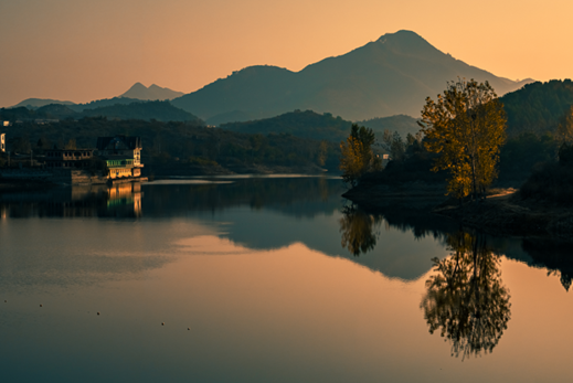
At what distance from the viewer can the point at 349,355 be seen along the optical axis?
83.5 feet

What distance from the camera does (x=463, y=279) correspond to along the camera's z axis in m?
39.0

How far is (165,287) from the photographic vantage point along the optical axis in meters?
39.0

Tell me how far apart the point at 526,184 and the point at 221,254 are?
38475 millimetres

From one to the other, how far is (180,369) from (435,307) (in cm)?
1409

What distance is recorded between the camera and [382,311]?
3256cm

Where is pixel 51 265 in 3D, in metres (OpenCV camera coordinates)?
(-15.93, 5.01, 46.46)

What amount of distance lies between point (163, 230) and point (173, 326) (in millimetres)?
39937

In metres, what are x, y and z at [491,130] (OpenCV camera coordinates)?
(21.54, -6.36, 68.36)

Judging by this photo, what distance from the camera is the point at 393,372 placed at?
23.4 meters

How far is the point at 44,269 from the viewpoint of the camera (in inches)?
1759

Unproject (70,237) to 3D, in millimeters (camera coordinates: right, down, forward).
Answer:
(-19701, 4216, 62254)

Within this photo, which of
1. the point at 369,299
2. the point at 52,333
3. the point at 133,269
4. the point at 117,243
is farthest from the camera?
the point at 117,243

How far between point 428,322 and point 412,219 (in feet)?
150

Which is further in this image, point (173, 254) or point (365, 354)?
point (173, 254)

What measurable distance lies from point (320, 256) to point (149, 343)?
25326mm

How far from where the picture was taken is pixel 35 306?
34198 mm

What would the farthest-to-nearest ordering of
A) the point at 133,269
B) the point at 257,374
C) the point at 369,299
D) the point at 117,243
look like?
the point at 117,243
the point at 133,269
the point at 369,299
the point at 257,374

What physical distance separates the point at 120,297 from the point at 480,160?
4572 centimetres

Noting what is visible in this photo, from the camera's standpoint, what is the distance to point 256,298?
36.1 meters

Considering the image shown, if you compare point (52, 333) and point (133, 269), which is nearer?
point (52, 333)

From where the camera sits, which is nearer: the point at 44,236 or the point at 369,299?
the point at 369,299

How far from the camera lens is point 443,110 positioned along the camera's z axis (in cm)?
6894
